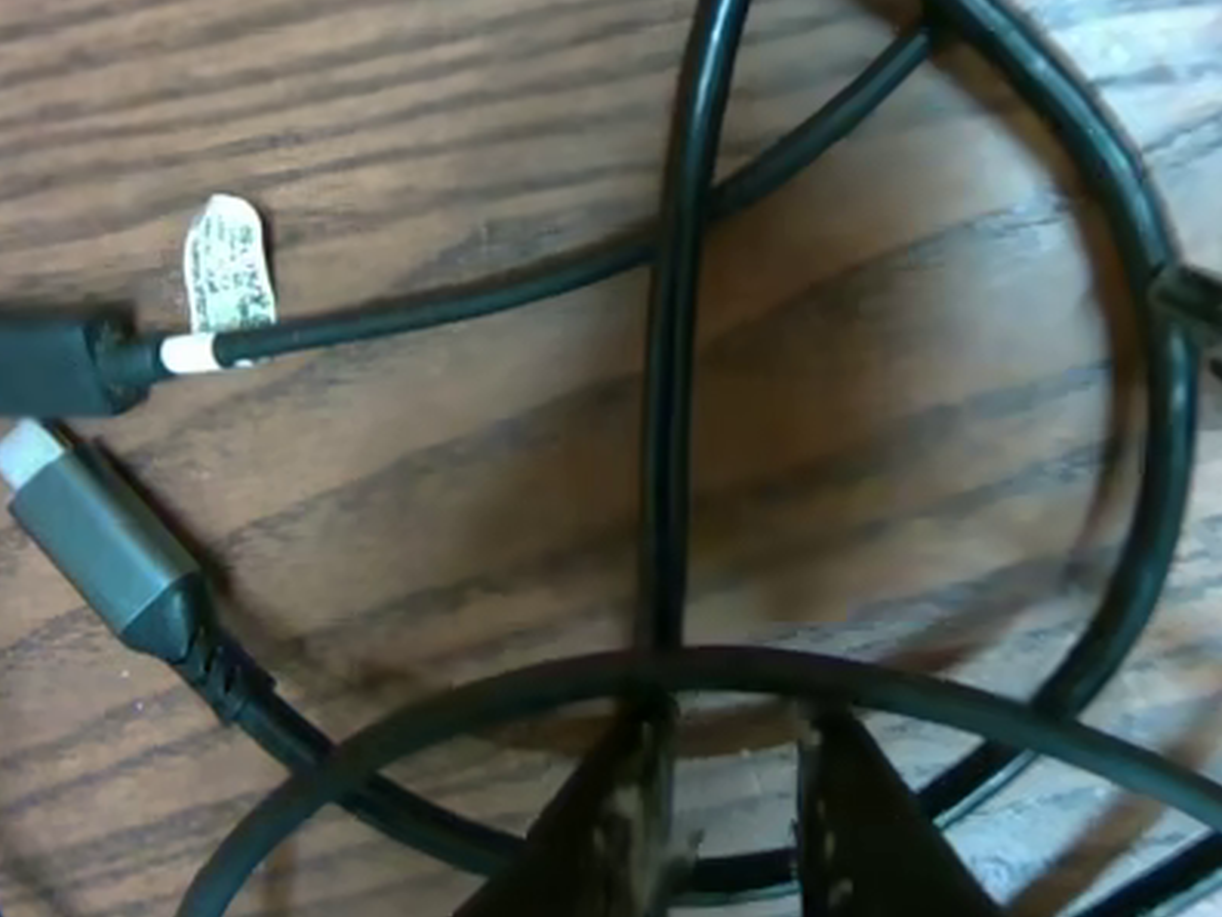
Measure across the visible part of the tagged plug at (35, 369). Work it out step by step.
Real size ≈ 1.3 cm
Opposite edges: (35, 303), (35, 416)
Size in the image = 416 - 303 = 113 px
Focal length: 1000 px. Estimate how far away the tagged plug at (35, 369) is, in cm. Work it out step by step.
Depth = focal length * real size / size in the image = 1000 * 1.3 / 113 = 11.5 cm
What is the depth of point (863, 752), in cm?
7.8
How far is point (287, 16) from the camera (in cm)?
10.6
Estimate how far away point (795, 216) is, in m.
0.104
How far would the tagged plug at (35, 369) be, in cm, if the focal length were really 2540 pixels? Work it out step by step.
Depth = focal length * real size / size in the image = 2540 * 1.3 / 113 = 29.2 cm
